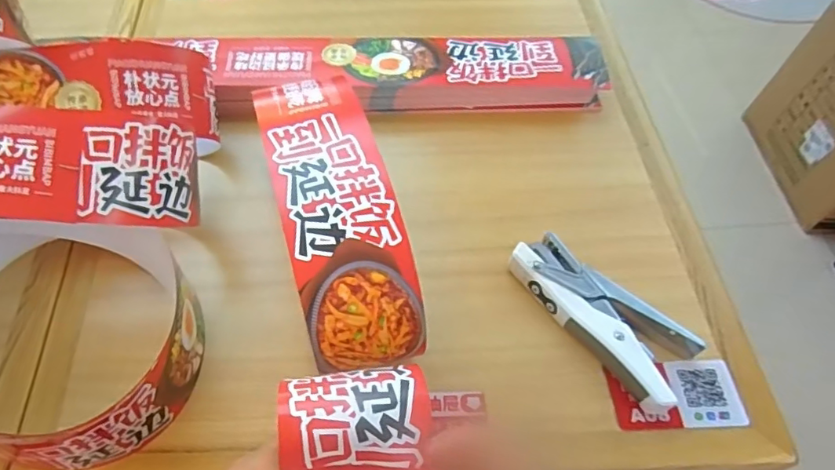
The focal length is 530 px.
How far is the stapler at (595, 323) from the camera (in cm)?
44.3
